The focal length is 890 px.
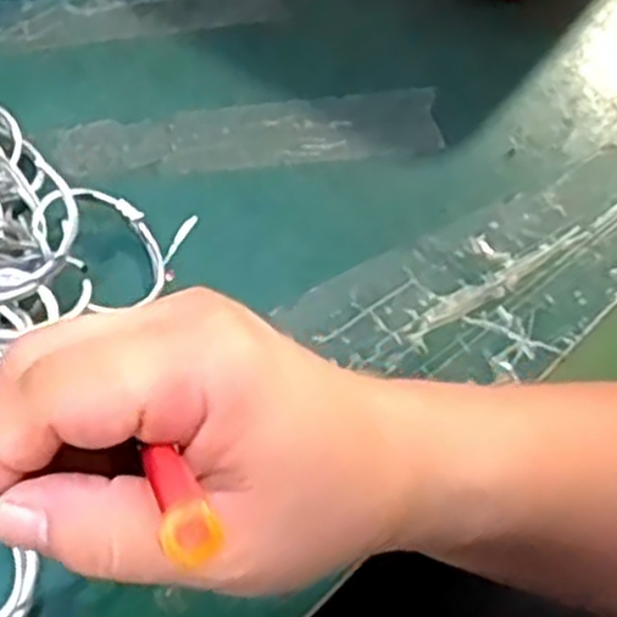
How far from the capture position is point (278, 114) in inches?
18.27

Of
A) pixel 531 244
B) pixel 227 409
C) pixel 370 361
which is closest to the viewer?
pixel 227 409

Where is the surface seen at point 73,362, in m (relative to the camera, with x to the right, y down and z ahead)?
(-0.052, 0.012, 0.197)

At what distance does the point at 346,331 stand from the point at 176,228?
92mm

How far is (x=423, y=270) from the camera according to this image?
430mm

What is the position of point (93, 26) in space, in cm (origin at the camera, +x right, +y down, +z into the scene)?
(-12.0, -15.7, 47.6)

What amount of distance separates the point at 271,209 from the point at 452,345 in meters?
0.105

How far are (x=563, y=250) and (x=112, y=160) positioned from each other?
0.223m

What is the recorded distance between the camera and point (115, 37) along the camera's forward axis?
0.475m

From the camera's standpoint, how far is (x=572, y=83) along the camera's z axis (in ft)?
1.651

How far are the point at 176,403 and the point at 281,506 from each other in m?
0.033

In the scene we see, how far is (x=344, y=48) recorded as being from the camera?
49.1 cm

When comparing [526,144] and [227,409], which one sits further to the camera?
[526,144]

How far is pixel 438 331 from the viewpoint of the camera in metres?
0.414

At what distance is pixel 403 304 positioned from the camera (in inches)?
16.44

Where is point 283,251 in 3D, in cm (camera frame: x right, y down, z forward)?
(-1.2, -2.7, 42.3)

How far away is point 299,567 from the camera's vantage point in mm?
215

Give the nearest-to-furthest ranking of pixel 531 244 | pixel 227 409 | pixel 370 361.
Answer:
pixel 227 409 → pixel 370 361 → pixel 531 244

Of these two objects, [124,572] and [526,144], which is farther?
[526,144]

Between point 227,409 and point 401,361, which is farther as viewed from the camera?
point 401,361

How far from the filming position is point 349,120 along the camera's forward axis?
1.536 ft

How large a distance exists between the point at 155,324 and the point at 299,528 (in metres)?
0.056

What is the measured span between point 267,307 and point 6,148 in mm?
149
